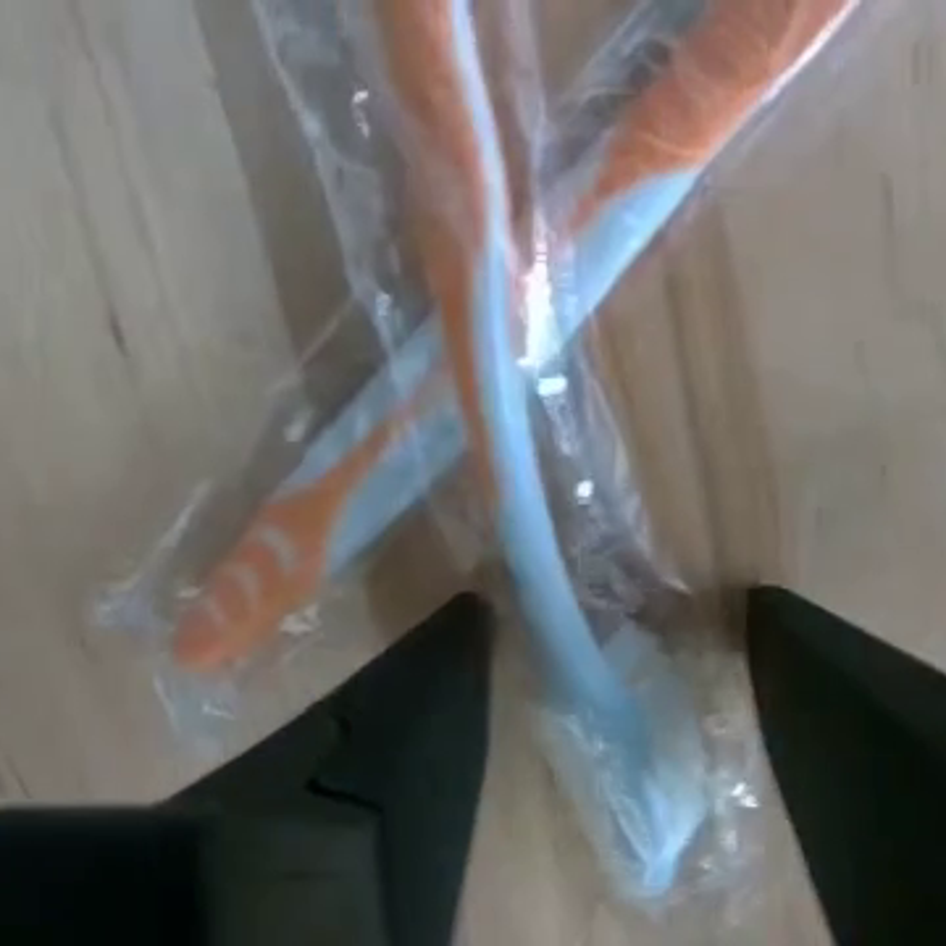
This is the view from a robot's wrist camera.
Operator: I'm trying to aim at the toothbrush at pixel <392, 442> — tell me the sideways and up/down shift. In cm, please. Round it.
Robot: left: 3 cm / up: 2 cm
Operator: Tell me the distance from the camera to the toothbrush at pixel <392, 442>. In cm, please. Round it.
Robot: about 10 cm
